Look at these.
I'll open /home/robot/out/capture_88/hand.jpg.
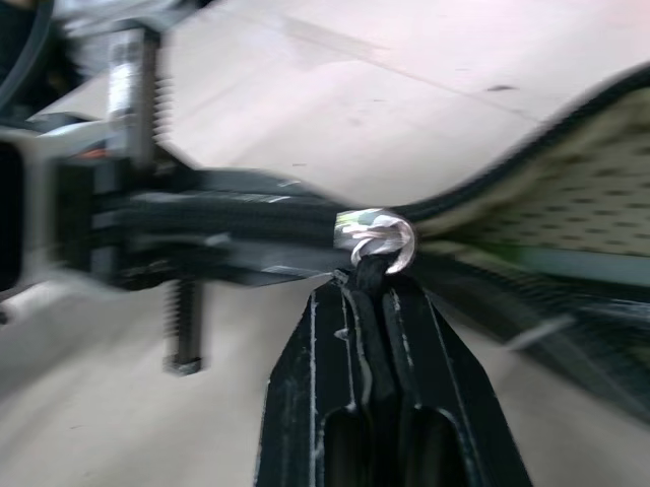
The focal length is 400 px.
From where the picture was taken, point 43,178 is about 10.1 cm away.
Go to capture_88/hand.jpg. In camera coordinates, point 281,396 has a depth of 6.0 cm.
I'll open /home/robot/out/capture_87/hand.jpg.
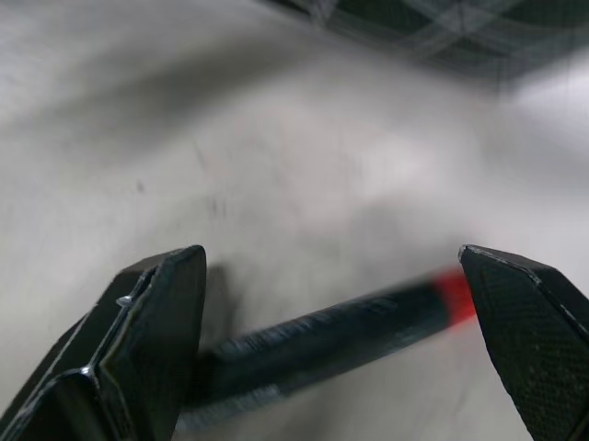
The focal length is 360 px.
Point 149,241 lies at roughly 10.6 cm from the camera.
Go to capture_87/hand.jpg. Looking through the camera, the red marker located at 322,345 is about 9.5 cm away.
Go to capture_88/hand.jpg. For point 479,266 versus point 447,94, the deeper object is point 447,94.
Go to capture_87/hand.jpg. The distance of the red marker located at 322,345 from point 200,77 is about 11.0 cm.
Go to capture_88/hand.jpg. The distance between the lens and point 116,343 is 22.3 cm.
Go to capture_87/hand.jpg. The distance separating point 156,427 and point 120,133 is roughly 9.5 cm.
